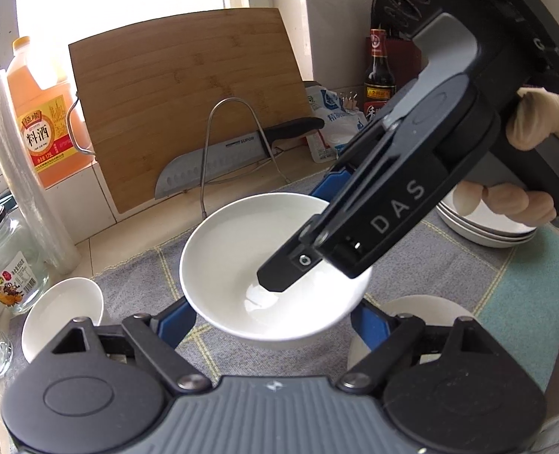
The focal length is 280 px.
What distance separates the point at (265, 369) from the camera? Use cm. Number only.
20.3
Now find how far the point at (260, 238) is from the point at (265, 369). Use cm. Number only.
10.6
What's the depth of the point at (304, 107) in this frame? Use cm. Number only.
44.6
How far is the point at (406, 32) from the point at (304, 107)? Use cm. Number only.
34.7
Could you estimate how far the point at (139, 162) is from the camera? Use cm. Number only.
31.4
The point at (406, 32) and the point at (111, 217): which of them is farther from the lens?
point at (111, 217)
